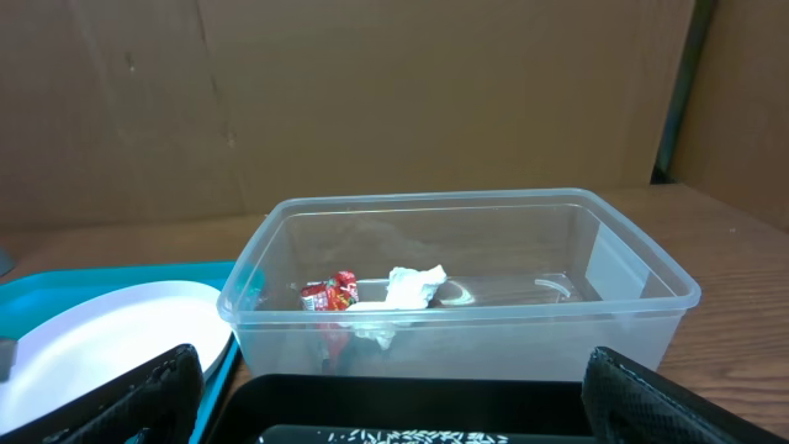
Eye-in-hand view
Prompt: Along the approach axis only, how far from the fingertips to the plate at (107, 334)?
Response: The plate at (107, 334) is 8.7 inches ahead.

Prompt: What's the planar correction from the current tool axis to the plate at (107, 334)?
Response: It's 10.6 inches left and 7.2 inches down.

